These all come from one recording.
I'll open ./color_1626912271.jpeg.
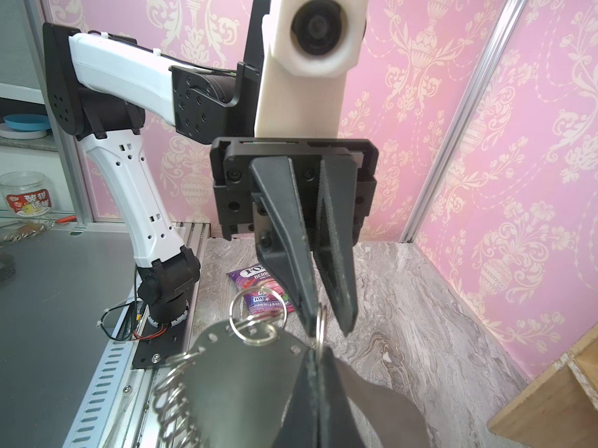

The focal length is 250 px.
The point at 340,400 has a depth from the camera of 6.9 cm.
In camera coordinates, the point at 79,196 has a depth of 66.5 cm.
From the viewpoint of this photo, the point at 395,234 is 96.8 cm away.
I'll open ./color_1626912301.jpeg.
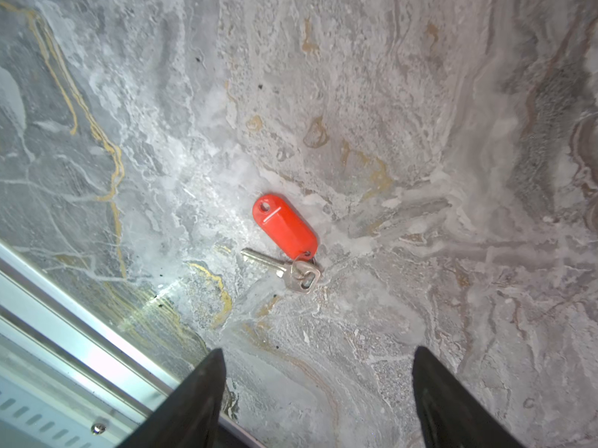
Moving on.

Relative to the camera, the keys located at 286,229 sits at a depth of 15.7 cm.
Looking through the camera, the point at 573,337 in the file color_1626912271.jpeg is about 48.1 cm away.
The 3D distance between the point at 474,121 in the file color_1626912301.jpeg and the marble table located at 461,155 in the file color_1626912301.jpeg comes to 1.8 cm.
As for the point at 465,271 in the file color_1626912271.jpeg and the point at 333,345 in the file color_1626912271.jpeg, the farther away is the point at 465,271 in the file color_1626912271.jpeg.
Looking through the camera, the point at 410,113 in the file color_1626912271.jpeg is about 72.2 cm away.
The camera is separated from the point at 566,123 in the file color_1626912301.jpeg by 13.5 cm.
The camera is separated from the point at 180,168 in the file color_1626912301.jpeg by 14.7 cm.
